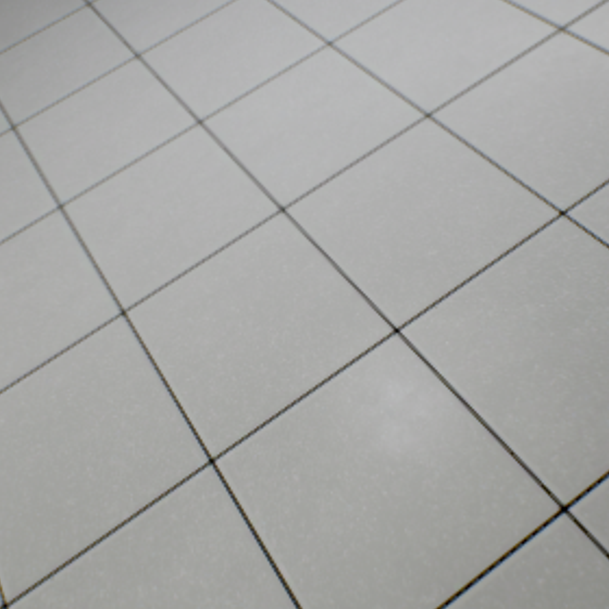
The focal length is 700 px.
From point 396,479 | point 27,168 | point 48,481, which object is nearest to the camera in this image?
point 396,479

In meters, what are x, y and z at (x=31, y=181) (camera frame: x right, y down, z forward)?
(-0.87, -0.40, 2.17)

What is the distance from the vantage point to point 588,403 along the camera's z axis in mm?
1412

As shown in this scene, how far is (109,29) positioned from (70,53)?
18cm

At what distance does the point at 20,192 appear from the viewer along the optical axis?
215 centimetres

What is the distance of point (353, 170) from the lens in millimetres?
1899

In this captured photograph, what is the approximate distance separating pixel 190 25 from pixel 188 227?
3.22 ft

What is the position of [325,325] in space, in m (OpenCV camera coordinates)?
(0.05, 0.04, 1.65)

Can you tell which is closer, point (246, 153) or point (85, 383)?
point (85, 383)

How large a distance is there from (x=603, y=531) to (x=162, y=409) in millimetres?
940

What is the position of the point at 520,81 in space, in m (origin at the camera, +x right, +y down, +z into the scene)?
(0.61, -0.63, 1.95)

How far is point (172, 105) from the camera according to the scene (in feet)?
7.32

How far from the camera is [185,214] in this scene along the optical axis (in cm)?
195

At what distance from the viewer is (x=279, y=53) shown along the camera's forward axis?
2262 mm

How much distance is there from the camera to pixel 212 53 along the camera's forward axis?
7.69 ft

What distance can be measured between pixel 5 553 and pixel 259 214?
1.01 meters

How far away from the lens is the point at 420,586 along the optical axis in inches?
51.0

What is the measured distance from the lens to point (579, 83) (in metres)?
1.90

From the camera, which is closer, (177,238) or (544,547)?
(544,547)

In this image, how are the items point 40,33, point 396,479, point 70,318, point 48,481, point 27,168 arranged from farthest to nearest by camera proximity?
point 40,33 → point 27,168 → point 70,318 → point 48,481 → point 396,479

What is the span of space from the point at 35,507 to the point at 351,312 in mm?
829

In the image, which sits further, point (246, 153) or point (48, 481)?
point (246, 153)

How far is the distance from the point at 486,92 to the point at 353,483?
1.17 meters
